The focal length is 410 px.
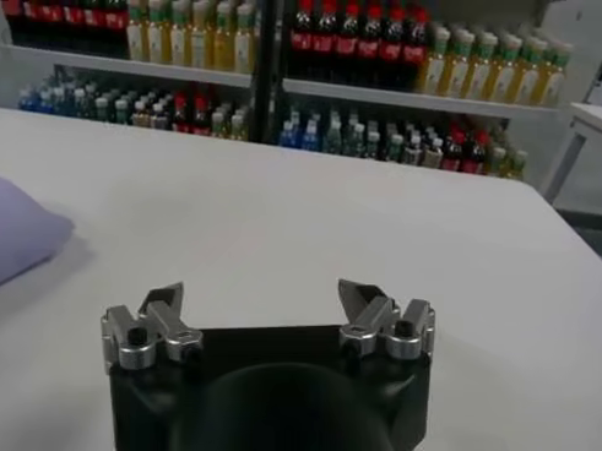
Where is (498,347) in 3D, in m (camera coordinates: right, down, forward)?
(0.160, 0.100, 0.341)

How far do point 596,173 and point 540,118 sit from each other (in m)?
1.068

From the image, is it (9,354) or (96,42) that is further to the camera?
(96,42)

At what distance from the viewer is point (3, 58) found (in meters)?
1.342

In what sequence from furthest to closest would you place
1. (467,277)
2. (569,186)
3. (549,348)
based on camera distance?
(569,186) → (467,277) → (549,348)

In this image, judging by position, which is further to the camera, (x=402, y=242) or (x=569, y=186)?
(x=569, y=186)

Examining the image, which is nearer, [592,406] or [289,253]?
[592,406]

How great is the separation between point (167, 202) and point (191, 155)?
13.6 centimetres

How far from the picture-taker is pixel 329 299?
1.186 feet

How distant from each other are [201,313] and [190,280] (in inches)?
1.71

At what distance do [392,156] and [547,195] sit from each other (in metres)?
0.484

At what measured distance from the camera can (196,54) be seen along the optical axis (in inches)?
52.26

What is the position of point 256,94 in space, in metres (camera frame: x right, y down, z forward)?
(-0.142, -0.411, 1.278)

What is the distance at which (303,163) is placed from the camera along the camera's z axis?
1.958ft

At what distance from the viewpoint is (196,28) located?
4.239ft

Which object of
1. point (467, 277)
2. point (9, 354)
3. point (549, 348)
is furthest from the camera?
point (467, 277)

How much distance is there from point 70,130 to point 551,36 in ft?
4.876

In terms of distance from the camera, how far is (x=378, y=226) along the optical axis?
1.559ft

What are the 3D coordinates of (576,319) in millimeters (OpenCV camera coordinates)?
(248, 85, 383)

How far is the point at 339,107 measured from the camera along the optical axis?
5.335ft

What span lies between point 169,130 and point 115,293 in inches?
49.06

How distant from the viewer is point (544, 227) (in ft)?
1.716

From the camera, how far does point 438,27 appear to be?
1325 mm
